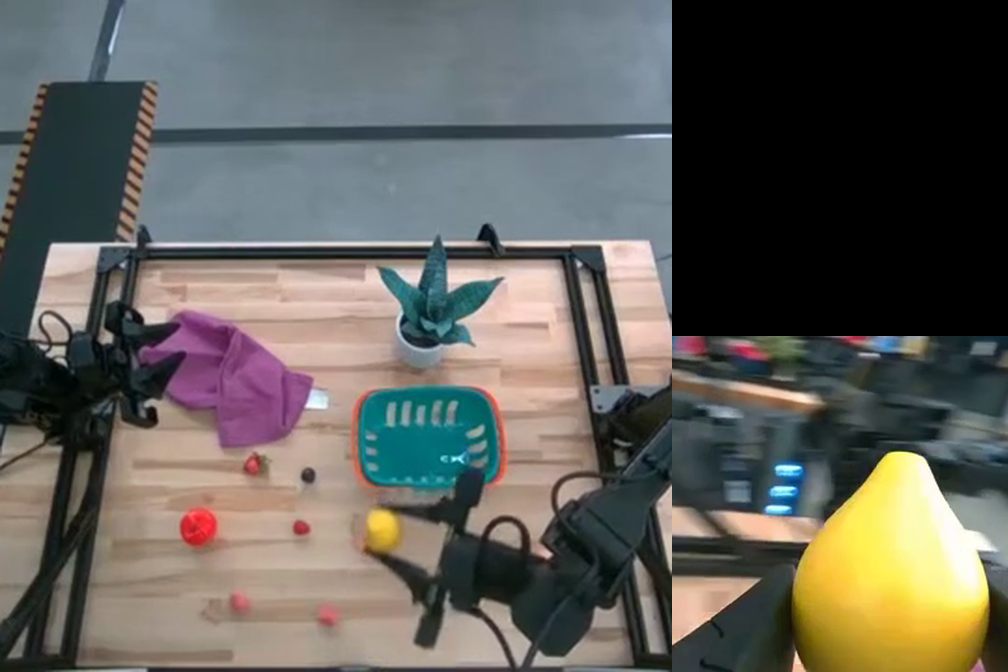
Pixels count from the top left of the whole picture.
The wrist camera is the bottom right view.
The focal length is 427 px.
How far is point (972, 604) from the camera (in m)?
0.085
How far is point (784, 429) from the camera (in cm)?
168.9
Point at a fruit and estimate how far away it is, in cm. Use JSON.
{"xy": [891, 591], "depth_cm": 8.1}
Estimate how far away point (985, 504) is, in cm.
349.1
